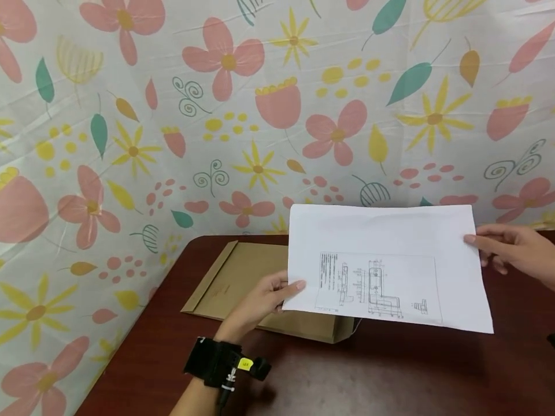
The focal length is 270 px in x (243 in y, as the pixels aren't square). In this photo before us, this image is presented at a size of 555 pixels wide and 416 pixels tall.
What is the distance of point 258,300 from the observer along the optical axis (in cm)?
42.7

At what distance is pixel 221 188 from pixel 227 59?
0.320m

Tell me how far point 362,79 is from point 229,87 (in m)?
0.246

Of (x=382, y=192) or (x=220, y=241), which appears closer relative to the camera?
(x=382, y=192)

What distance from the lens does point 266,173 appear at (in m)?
0.629

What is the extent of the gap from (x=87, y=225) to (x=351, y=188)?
1.715 feet

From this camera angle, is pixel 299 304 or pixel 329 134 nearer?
pixel 299 304

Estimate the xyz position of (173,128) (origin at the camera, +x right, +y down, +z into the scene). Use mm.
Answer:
(-222, -190, 600)

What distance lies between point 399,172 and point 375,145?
0.266 ft

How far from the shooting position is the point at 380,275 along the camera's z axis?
17.20 inches

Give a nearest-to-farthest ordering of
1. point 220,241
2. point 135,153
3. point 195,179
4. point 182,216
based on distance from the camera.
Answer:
point 135,153
point 195,179
point 182,216
point 220,241

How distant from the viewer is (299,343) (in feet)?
1.656

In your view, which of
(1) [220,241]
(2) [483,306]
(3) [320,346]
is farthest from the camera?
(1) [220,241]

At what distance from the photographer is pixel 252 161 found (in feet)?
2.009

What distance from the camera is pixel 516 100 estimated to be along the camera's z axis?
39.9 cm

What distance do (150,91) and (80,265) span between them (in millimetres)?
371

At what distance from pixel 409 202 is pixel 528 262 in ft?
0.954

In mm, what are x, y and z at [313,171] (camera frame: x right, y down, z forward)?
(82, -91, 611)

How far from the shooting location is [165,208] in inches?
28.64

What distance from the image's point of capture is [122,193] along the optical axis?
57.7 centimetres

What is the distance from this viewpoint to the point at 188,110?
1.855 ft

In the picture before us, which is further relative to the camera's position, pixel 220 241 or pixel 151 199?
pixel 220 241

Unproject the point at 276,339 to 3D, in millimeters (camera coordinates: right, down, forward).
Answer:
(-2, 276, 519)
